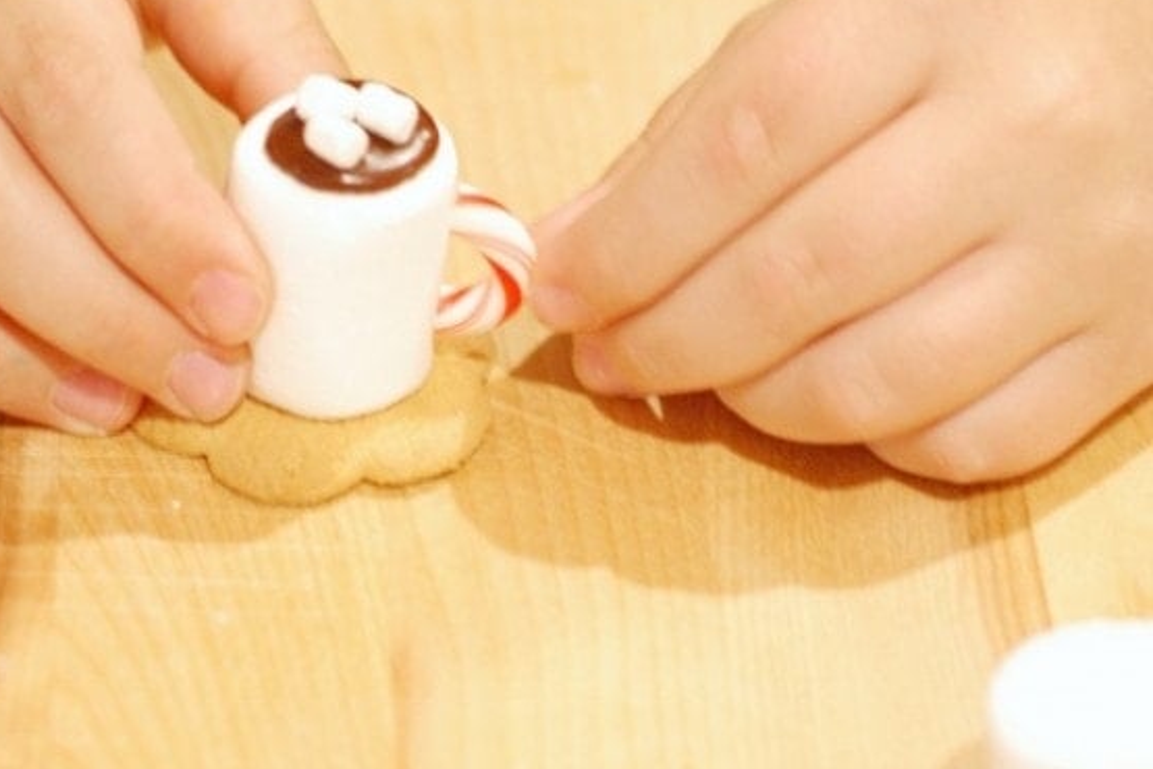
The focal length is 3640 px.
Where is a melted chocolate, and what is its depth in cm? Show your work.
Position in the image: (364, 171)
Edges: (266, 152), (431, 156)
Size in the image = √((431 − 266)² + (156 − 152)²) = 165 px
True size ≈ 2.1 cm
Distance from the camera = focal length × true size / size in the image = 3640 × 2.1 / 165 = 46.3 cm
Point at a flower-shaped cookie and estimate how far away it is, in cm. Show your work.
Position in the image: (341, 443)
Edges: (138, 435), (487, 414)
Size in the image = √((487 − 138)² + (435 − 414)²) = 350 px
True size ≈ 4.7 cm
Distance from the camera = focal length × true size / size in the image = 3640 × 4.7 / 350 = 48.9 cm
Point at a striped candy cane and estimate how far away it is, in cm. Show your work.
Position in the image: (499, 258)
Edges: (474, 333), (497, 200)
Size in the image = √((497 − 474)² + (333 − 200)²) = 135 px
True size ≈ 1.8 cm
Distance from the camera = focal length × true size / size in the image = 3640 × 1.8 / 135 = 48.5 cm
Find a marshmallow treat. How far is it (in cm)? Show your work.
Position in the image: (362, 246)
Edges: (345, 84), (379, 408)
Size in the image = √((379 − 345)² + (408 − 84)²) = 326 px
True size ≈ 4.2 cm
Distance from the camera = focal length × true size / size in the image = 3640 × 4.2 / 326 = 46.9 cm
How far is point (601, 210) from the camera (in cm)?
48.8
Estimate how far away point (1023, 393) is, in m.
0.485
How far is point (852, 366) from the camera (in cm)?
47.9
